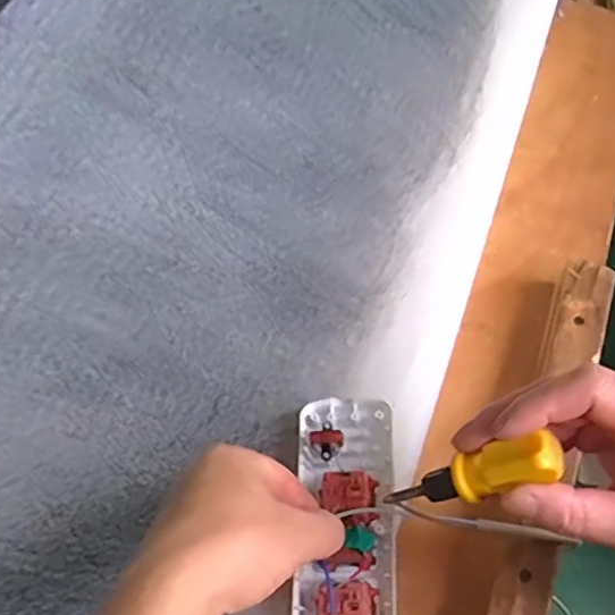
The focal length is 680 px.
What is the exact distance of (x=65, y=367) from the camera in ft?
1.650

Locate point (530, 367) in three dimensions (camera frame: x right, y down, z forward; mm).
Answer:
(174, 46, 511)

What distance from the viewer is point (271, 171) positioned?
0.569 meters

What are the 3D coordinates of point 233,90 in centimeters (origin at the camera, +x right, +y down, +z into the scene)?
(-5.3, -17.0, 61.9)

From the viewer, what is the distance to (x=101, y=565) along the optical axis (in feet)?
1.386

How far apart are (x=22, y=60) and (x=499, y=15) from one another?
0.398 metres

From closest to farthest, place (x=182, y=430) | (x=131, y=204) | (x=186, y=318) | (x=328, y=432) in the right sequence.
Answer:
1. (x=328, y=432)
2. (x=182, y=430)
3. (x=186, y=318)
4. (x=131, y=204)

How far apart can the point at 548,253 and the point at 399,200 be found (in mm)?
136

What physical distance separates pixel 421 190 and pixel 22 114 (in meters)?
0.324

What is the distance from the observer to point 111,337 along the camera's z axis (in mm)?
509

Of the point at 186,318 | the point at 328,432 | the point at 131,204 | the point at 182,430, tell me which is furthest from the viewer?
the point at 131,204

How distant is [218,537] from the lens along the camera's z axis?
29.0cm

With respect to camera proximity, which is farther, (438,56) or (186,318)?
(438,56)

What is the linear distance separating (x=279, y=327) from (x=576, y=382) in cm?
26.2

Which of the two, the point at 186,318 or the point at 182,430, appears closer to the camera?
the point at 182,430

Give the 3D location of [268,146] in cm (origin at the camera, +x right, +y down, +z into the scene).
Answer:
(-2.5, -12.1, 58.3)

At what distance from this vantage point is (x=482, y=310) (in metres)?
0.532

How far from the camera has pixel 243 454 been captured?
33.7 centimetres

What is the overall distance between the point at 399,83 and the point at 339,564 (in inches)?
15.54

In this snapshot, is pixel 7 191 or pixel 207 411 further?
pixel 7 191

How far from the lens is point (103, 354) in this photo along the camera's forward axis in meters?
0.503

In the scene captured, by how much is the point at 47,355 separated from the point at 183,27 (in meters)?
0.317

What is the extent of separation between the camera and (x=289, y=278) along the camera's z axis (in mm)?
513
